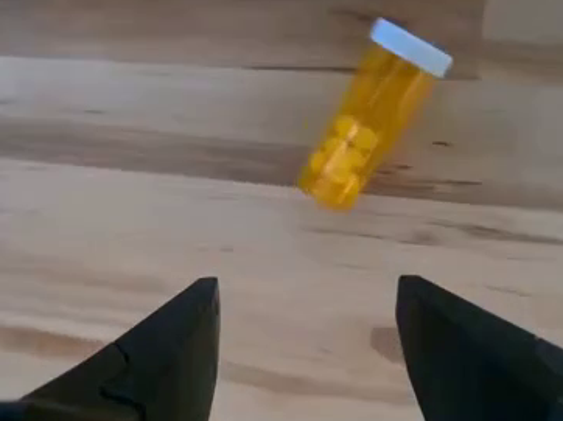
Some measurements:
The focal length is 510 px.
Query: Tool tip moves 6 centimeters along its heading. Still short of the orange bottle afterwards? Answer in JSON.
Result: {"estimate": true}
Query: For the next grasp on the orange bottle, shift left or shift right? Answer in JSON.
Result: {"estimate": "right"}
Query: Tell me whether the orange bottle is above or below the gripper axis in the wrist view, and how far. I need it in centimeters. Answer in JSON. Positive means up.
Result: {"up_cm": 2.5}
